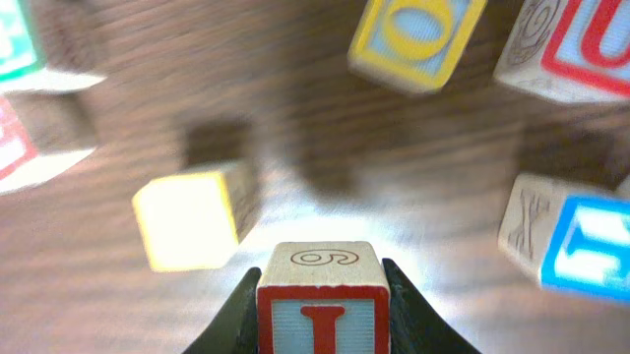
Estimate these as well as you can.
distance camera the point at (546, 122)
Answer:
~120 mm
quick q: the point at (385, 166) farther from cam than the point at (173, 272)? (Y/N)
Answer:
N
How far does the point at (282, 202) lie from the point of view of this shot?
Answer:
~140 mm
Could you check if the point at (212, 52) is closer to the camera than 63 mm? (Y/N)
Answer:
N
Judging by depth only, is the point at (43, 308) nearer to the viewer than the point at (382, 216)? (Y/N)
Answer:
N
